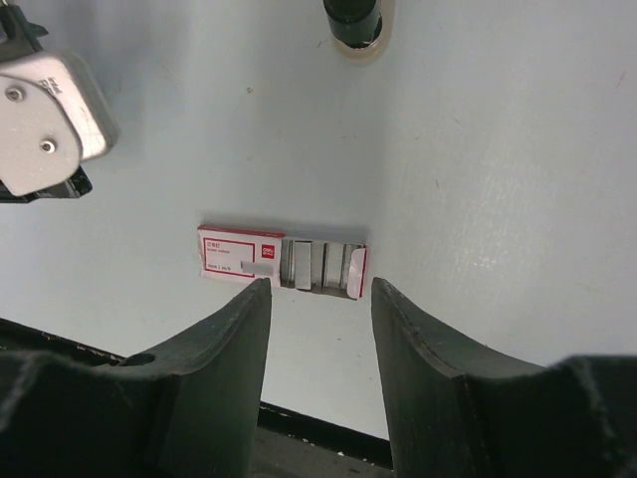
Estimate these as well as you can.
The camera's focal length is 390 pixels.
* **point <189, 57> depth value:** 0.272 m
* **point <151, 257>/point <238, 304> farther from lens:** point <151, 257>
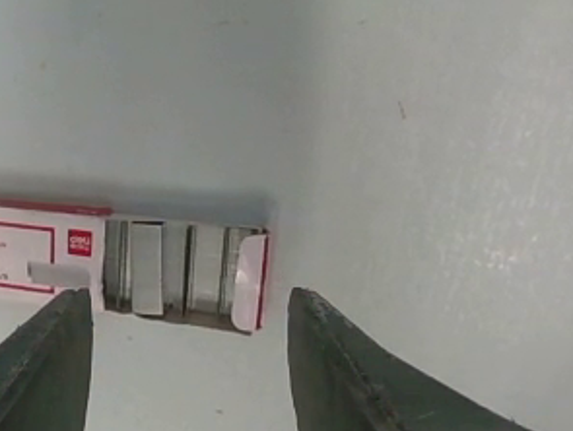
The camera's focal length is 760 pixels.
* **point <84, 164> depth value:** 0.285 m
